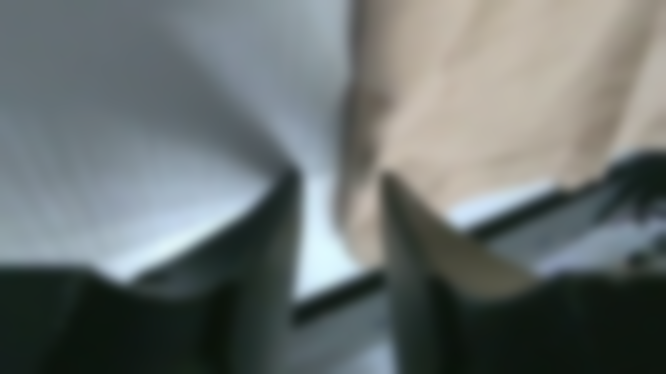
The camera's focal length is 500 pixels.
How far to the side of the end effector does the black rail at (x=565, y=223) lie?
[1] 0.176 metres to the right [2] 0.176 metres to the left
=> [1]
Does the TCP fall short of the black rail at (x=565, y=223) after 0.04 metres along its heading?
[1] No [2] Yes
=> [2]
